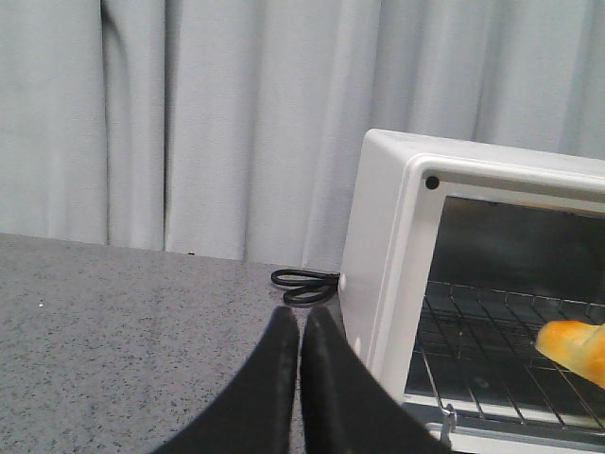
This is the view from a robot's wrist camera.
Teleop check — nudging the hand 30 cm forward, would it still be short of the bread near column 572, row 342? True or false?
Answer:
False
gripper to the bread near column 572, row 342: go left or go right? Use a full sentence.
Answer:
To grasp the bread near column 572, row 342, the jaws have to slide right.
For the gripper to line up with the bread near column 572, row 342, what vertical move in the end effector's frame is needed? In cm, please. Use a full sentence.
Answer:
Seen from the wrist camera, the bread near column 572, row 342 sits off the gripper axis vertically, at 11.5 cm down.
